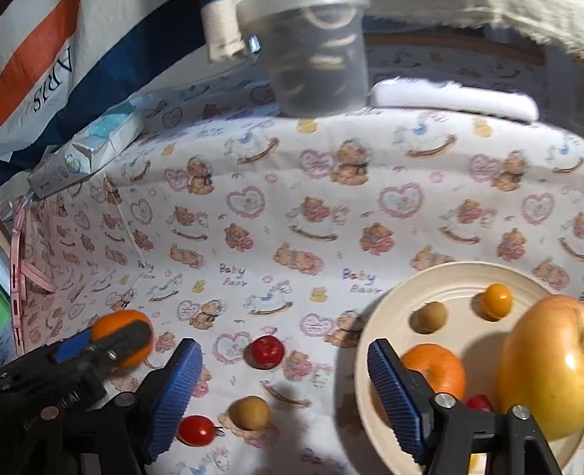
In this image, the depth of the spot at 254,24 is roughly 16.4cm.
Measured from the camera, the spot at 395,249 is 24.5cm away.
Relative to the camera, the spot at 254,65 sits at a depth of 31.6cm.
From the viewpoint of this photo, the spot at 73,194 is 29.9cm away.
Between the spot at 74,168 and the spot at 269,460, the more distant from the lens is the spot at 74,168.
